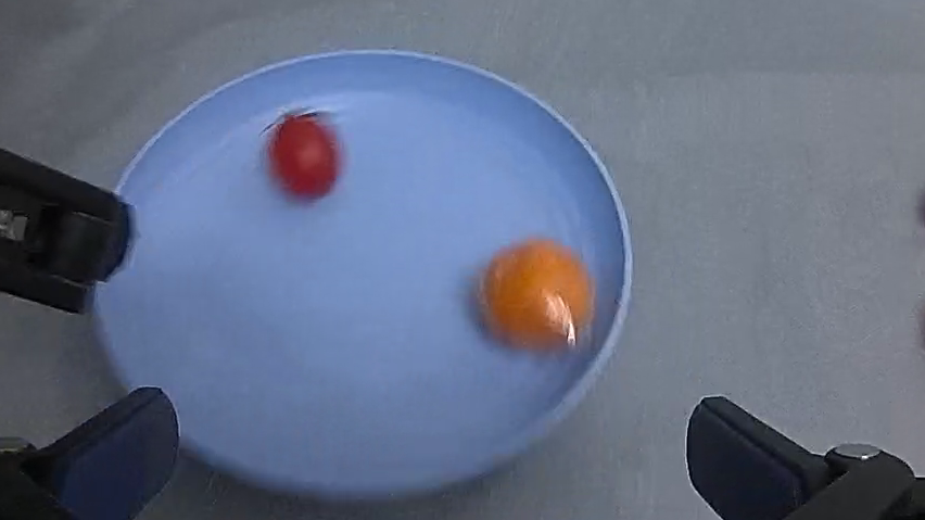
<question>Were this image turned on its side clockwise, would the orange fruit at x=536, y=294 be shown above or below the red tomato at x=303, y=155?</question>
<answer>below</answer>
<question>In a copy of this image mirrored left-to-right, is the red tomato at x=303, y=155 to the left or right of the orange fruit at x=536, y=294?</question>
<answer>right</answer>
